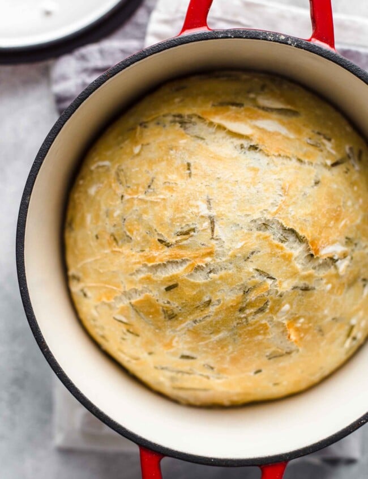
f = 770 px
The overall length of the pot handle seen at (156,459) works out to 3.4 inches.
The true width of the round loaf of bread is 8.2 inches.
